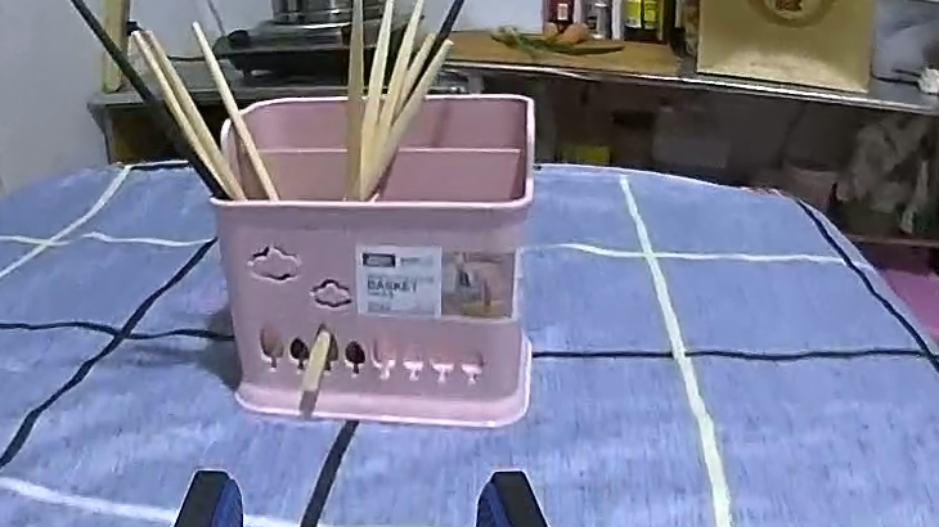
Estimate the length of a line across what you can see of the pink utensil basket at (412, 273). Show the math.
True span ≈ 13.7 cm
Opposite edges: (222, 256), (519, 261)
Span in the image = √((519 − 222)² + (261 − 256)²) = 297 px
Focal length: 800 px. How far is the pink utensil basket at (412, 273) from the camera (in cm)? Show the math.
Distance from the camera = focal length × true span ÷ span in the image = 800 × 13.7 ÷ 297 = 36.9 cm
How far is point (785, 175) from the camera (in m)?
1.451
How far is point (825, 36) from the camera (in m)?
1.059
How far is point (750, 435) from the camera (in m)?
0.335
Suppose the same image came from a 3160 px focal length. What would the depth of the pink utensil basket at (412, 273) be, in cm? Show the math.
Distance from the camera = focal length × true span ÷ span in the image = 3160 × 13.7 ÷ 297 = 145.8 cm
